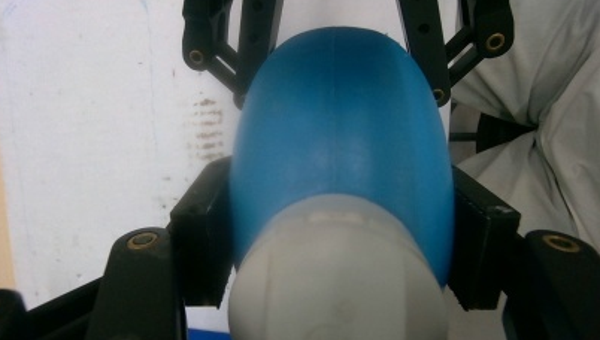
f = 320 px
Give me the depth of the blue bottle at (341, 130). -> 7.0 cm.
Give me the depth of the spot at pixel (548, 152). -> 40.6 cm.
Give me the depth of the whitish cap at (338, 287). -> 5.5 cm.
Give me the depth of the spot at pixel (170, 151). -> 34.6 cm.
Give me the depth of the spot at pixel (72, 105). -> 35.5 cm.
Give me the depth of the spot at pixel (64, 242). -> 38.1 cm.
